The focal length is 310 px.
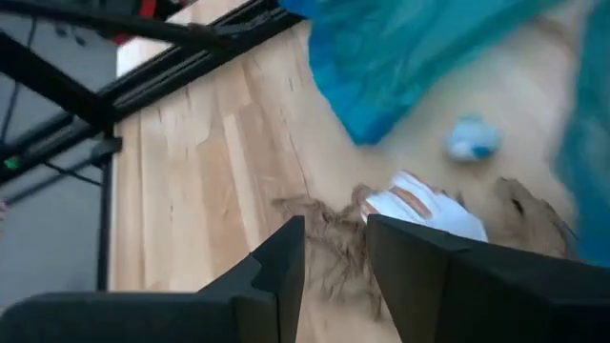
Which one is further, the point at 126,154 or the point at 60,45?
the point at 60,45

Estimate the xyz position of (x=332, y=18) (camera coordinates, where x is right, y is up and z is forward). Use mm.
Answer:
(26, 158, 313)

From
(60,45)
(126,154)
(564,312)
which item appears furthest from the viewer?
(60,45)

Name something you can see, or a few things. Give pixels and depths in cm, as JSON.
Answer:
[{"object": "teal bag", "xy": [419, 57], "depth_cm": 26.0}]

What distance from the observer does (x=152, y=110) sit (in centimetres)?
45.9

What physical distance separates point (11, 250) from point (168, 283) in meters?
1.969

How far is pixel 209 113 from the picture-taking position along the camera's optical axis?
1.348ft

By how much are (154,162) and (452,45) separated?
0.372 m

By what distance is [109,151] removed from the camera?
0.444 meters

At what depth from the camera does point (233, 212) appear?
33.5cm

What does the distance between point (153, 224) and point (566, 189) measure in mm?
408

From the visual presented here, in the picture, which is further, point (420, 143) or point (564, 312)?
point (420, 143)

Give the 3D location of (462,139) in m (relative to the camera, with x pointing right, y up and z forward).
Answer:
(0.127, 0.028, 0.249)

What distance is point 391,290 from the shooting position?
0.085 metres

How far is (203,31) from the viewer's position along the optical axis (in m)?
0.402

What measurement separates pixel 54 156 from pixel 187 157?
28.1 centimetres

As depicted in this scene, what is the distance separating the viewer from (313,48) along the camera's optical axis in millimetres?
318

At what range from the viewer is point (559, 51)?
0.281 metres
